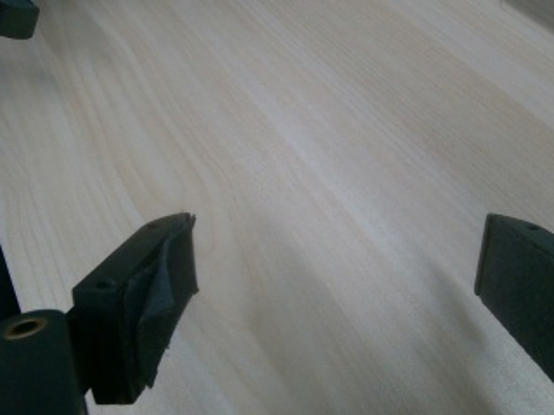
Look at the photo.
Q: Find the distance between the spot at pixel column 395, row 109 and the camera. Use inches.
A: 5.8 in
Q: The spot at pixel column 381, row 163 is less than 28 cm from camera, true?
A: yes
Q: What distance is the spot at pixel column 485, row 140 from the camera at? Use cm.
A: 13.4 cm
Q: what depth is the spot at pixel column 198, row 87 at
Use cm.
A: 16.8 cm
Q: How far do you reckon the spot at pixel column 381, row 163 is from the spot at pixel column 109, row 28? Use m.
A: 0.154 m
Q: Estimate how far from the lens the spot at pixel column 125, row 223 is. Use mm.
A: 143 mm
